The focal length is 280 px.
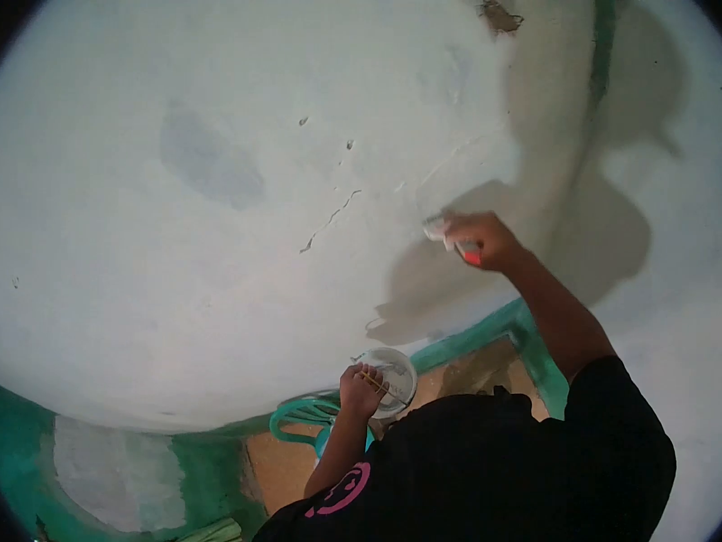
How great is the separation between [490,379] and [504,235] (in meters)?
1.673

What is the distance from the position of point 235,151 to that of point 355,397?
0.449m

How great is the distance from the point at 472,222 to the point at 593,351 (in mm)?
271

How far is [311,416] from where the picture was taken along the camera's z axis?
1326 mm

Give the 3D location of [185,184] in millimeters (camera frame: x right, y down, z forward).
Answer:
(-205, -102, 267)

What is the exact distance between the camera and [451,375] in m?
1.904

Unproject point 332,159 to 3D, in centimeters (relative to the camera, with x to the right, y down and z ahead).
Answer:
(-3.6, -13.8, 32.5)

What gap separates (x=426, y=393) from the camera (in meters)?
1.674

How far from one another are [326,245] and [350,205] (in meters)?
0.085

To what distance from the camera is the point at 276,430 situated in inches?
48.46

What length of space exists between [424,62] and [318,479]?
0.645 meters

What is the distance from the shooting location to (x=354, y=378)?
0.530m

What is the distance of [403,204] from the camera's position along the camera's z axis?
1.412ft

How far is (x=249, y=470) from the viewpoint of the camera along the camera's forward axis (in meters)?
1.798

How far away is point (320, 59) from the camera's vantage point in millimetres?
220

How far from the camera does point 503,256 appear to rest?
34.8 cm

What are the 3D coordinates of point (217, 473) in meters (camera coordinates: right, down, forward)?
(-1.138, 1.562, 1.522)
